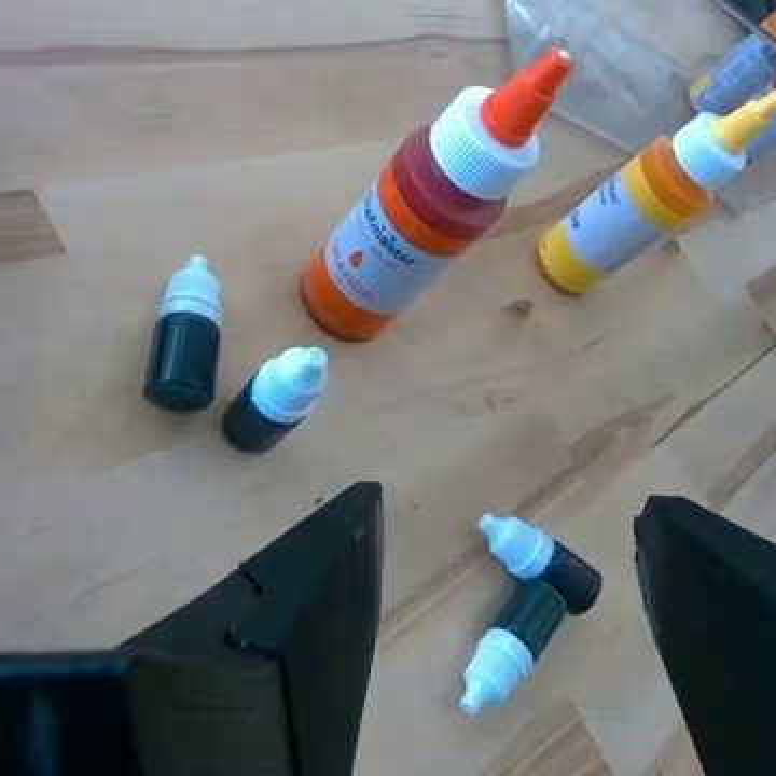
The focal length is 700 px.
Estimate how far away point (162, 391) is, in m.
0.192
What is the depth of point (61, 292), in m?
0.201
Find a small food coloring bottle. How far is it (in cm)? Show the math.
Pixel: (182, 363)
Edge pixels: (153, 329), (220, 337)
Span in pixels = √((220 - 153)² + (337 - 329)²) = 67 px
True span ≈ 1.8 cm
Distance = focal length · true span / span in pixels = 700 · 1.8 / 67 = 18.8 cm
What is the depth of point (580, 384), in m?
0.313
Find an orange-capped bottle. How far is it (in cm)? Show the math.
Pixel: (432, 205)
Edge pixels: (401, 147), (483, 229)
Span in pixels = √((483 - 401)² + (229 - 147)²) = 116 px
True span ≈ 3.2 cm
Distance = focal length · true span / span in pixels = 700 · 3.2 / 116 = 19.3 cm
